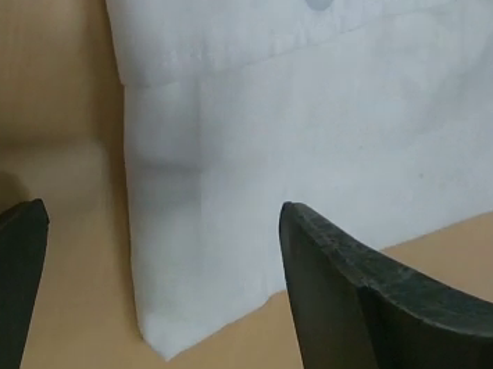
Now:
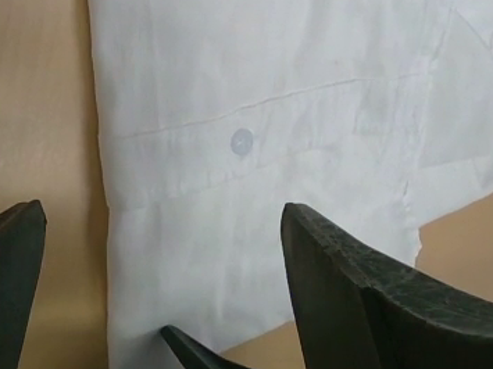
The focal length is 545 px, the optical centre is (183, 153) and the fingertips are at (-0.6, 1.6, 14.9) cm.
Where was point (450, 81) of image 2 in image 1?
out of view
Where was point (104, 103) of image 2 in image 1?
out of view
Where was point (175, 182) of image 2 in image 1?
[222, 45]
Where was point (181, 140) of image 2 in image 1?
out of view
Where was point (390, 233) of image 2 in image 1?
out of view
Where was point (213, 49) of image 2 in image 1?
out of view
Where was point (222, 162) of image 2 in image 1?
[291, 19]
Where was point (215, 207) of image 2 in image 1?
[281, 88]
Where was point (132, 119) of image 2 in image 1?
out of view
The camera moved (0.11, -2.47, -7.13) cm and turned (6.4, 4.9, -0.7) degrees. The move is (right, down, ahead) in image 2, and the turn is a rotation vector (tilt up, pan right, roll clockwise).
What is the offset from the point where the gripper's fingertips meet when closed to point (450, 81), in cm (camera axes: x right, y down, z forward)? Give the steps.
Same point in image 1: out of view, so can't triangulate
Depth: about 31.7 cm
Right of the camera: about 15.7 cm
Down from the camera: about -4.2 cm
From the fingertips = (right, down, depth) - fingertips = (15.7, -4.2, 31.7) - (-0.6, 1.6, 14.9) = (16.3, -5.8, 16.8) cm
Is that point where the fingertips would close? no
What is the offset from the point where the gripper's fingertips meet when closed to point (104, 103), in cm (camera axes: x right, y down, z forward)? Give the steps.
Same point in image 1: out of view, so can't triangulate
Depth: about 19.7 cm
Right of the camera = (x - centre x) * depth / focal length = (104 - 183) * 19.7 / 545 = -2.9 cm
Down from the camera = (y - centre y) * depth / focal length = (103 - 153) * 19.7 / 545 = -1.8 cm
From the fingertips = (right, down, depth) - fingertips = (-2.9, -1.8, 19.7) - (-0.6, 1.6, 14.9) = (-2.3, -3.4, 4.8) cm
Is that point where the fingertips would close? no
